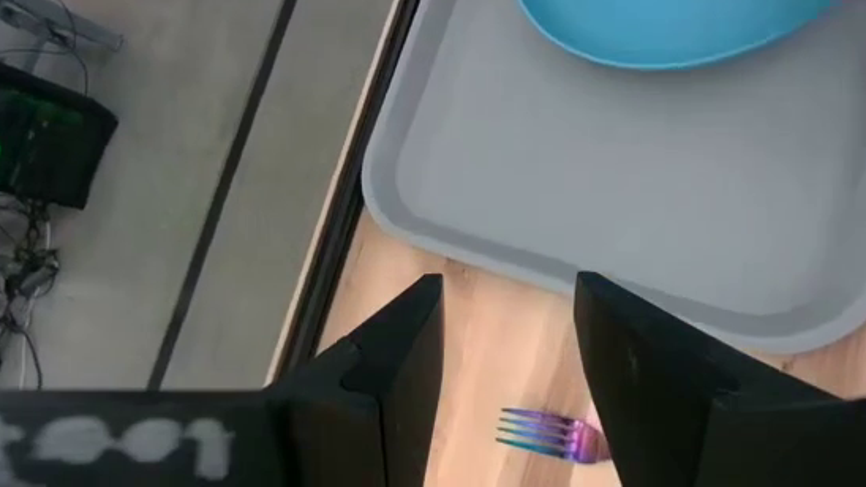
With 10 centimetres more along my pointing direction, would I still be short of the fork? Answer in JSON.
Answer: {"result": true}
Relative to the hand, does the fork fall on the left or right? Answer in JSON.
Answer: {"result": "right"}
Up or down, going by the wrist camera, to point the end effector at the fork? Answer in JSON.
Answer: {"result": "down"}
